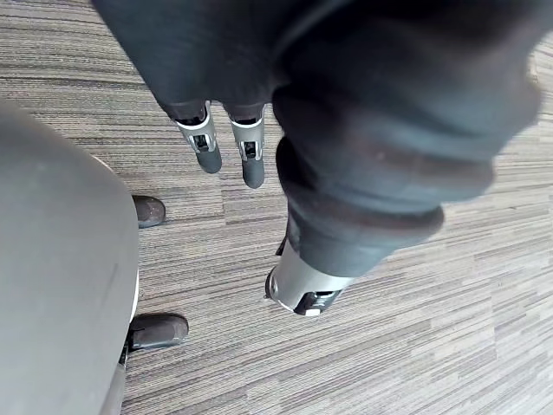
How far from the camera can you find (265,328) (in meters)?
0.604

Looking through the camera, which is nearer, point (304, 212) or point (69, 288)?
point (304, 212)

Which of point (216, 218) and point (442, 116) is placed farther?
point (216, 218)

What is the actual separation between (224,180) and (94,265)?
0.454 m

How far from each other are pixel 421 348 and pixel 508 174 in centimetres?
71.8

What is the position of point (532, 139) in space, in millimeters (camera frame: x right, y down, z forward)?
(1029, -275, 1020)

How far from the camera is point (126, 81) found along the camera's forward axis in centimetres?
50.9

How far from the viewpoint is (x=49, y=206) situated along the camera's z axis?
4.54 inches

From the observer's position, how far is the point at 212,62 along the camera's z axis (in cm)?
7.1

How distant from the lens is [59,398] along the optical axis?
0.348 feet

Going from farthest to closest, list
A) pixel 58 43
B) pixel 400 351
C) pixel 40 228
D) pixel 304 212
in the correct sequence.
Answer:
pixel 400 351 → pixel 58 43 → pixel 40 228 → pixel 304 212

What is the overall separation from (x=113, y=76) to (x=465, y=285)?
1.120 meters

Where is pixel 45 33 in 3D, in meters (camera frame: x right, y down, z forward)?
(-0.398, -0.301, 0.467)

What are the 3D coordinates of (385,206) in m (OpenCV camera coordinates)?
(0.028, 0.000, 0.065)

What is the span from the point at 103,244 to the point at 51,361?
52 millimetres

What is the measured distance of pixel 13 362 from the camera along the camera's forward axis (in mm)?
95

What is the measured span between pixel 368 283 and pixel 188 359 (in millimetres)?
487

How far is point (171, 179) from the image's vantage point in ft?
1.754

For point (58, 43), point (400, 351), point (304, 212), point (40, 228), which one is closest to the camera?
point (304, 212)

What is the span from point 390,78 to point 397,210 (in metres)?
0.034

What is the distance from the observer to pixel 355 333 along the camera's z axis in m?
0.697

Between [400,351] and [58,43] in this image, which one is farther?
[400,351]

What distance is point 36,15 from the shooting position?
462 millimetres
